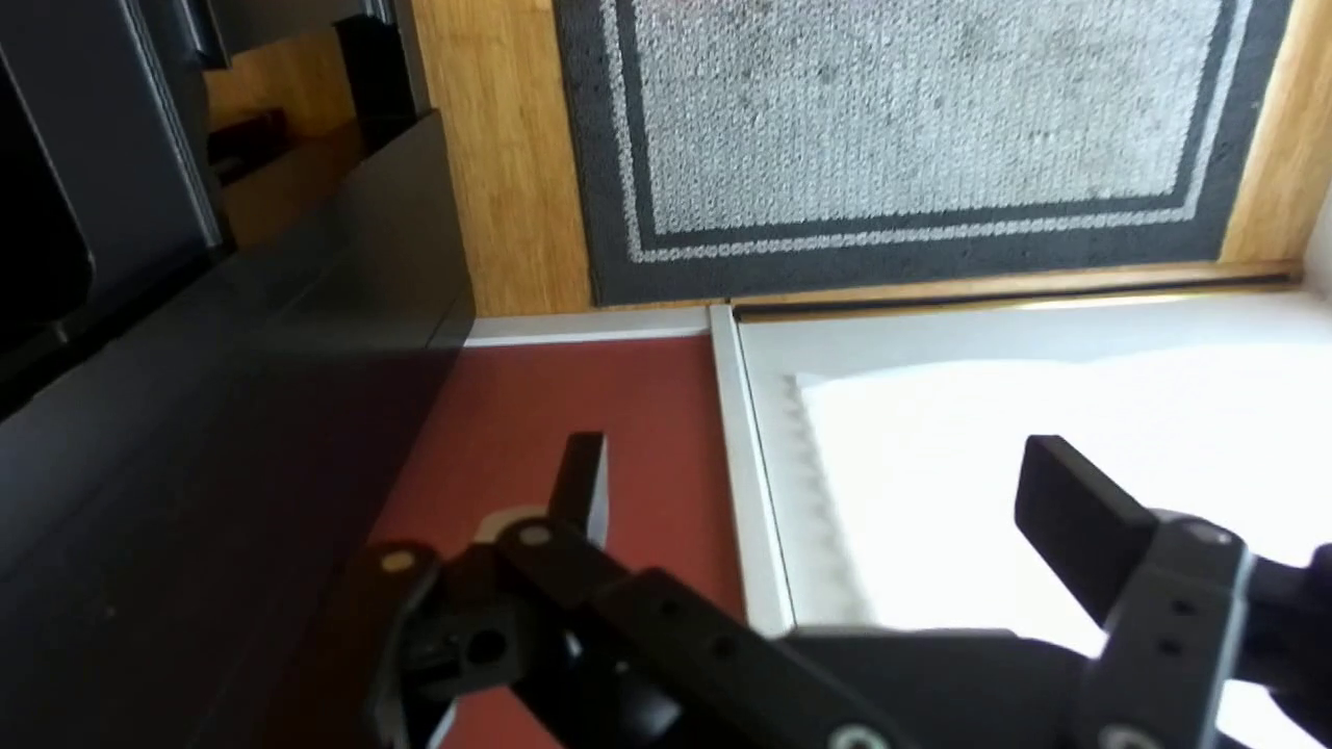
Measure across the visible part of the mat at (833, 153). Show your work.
Real span ≈ 109.1 cm
Opposite edges: (575, 153), (1249, 153)
Span in pixels = 1249 - 575 = 674 px
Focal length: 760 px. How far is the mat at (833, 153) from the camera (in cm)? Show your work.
Depth = focal length · real span / span in pixels = 760 · 109.1 / 674 = 123.0 cm
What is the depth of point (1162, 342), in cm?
123.9
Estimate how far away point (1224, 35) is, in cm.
114.1
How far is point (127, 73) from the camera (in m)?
0.551
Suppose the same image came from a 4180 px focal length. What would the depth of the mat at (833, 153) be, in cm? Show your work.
Depth = focal length · real span / span in pixels = 4180 · 109.1 / 674 = 676.6 cm
